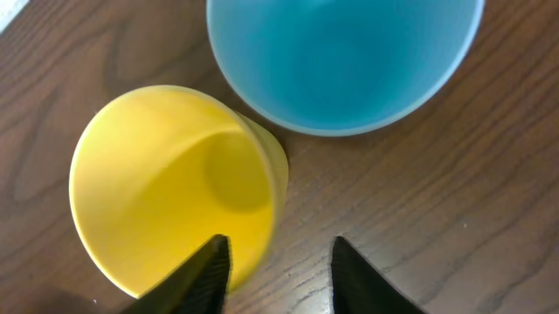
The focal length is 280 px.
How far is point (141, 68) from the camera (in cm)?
18.6
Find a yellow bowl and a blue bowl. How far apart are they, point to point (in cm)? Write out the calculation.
Yellow bowl: pixel (218, 173), depth ≈ 17.7 cm
Blue bowl: pixel (334, 64), depth ≈ 15.9 cm
Offset across the image ≈ 9.3 cm
Depth offset = 17.7 - 15.9 = 1.8 cm
Straight-line distance = sqrt(offset across the image^2 + depth offset^2) = sqrt(9.3^2 + 1.8^2) = 9.5 cm
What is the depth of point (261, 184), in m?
0.172
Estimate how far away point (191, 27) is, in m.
0.177
